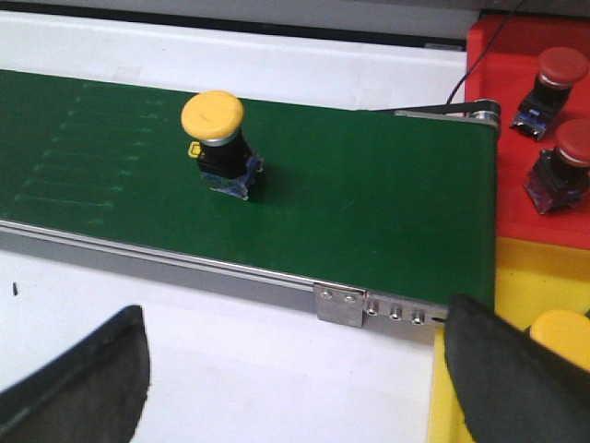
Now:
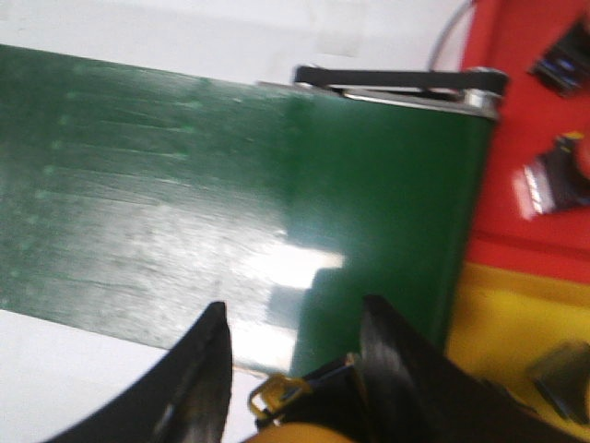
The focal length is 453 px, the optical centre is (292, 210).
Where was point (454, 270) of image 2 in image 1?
[486, 217]
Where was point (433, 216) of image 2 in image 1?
[465, 184]
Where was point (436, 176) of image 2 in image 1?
[463, 160]
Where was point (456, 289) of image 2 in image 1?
[491, 230]
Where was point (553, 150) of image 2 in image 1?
[540, 157]
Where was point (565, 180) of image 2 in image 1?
[553, 174]
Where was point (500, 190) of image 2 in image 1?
[506, 200]
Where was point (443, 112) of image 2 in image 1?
[461, 124]
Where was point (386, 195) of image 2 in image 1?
[430, 173]
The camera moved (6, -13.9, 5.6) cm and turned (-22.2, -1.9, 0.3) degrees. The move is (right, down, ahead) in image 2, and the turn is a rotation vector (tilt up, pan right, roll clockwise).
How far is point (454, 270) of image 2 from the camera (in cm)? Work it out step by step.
Match in image 1: (486, 217)
Lens distortion: small
Corrected for the turn = (486, 217) rotated by (22.2, 1.9, -0.3) degrees = (519, 31)
Shift in y = 31 − 270 = -239 px
Pixels from centre = 31 − 210 = -179 px
Depth = (focal length × move down − pixels from centre × move ahead) ÷ shift = (453 × (-13.9) − (-179) × 5.6) ÷ (-239) = (-6296.7 − (-1002.4)) ÷ (-239) = -5294.3 ÷ (-239) = 22.2 cm
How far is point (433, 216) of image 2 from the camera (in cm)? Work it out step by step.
Match in image 1: (465, 184)
Lens distortion: small
Corrected for the turn = (465, 184) rotated by (22.2, 1.9, -0.3) degrees = (502, -9)
Shift in y = -9 − 216 = -225 px
Pixels from centre = -9 − 210 = -219 px
Depth = (focal length × move down − pixels from centre × move ahead) ÷ shift = (453 × (-13.9) − (-219) × 5.6) ÷ (-225) = (-6296.7 − (-1226.4)) ÷ (-225) = -5070.3 ÷ (-225) = 22.5 cm
